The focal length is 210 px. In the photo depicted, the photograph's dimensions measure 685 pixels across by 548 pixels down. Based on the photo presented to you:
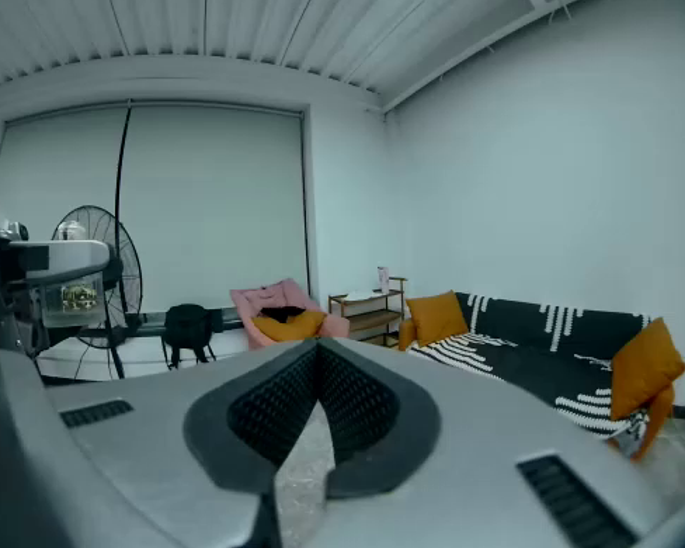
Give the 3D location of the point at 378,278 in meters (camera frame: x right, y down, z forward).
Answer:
(0.402, 0.059, 2.402)

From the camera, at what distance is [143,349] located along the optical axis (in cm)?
142.0

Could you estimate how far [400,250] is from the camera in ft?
8.334

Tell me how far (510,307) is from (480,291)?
0.304 meters

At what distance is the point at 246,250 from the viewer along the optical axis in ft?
6.168

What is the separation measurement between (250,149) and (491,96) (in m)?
2.331

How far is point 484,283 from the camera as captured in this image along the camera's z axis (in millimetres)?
1714

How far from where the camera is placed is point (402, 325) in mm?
1736

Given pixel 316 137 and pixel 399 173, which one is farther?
pixel 399 173

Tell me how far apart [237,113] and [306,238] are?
1.523 m

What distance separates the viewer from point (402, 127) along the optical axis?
218.6cm

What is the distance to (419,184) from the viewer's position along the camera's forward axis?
216.6 cm

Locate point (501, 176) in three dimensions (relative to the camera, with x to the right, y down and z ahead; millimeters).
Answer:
(1335, -732, 1421)

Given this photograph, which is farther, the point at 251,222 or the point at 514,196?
the point at 251,222

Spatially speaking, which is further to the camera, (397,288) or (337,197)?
(397,288)

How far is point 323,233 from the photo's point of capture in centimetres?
201.5

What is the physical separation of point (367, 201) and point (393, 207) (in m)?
0.397
